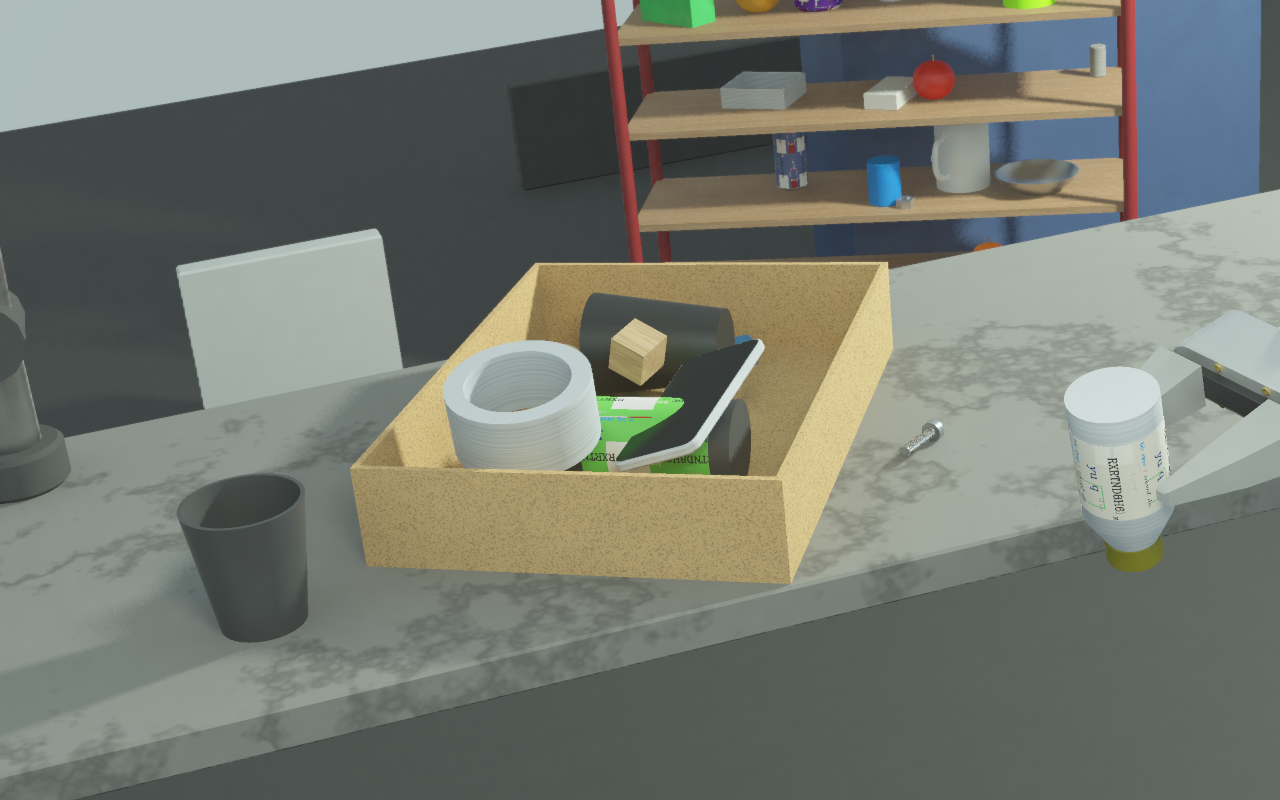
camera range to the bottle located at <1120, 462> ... 1.05 m
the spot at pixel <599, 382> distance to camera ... 1.65 m
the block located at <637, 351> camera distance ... 1.59 m
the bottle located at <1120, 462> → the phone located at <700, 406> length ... 0.46 m
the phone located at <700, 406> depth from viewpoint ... 1.47 m
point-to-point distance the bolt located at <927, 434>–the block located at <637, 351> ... 0.23 m
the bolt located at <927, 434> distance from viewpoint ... 1.54 m
